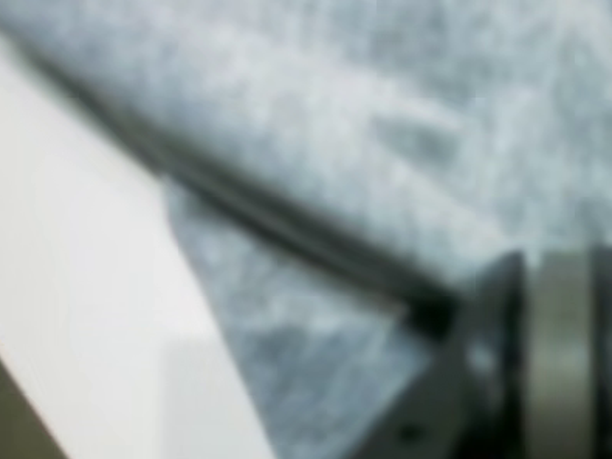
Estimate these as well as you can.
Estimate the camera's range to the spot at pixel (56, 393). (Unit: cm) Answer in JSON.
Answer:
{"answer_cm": 23.1}
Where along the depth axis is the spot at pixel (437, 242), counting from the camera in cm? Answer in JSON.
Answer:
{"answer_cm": 14.2}
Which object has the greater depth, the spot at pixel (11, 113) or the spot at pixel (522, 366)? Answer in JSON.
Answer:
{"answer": "spot at pixel (11, 113)"}
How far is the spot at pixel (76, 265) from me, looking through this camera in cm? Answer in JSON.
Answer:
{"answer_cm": 23.0}
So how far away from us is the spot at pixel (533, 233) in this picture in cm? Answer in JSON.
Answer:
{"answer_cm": 13.7}
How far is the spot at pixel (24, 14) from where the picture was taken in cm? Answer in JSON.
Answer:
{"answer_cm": 22.0}
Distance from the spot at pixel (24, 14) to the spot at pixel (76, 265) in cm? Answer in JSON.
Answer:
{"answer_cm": 5.6}
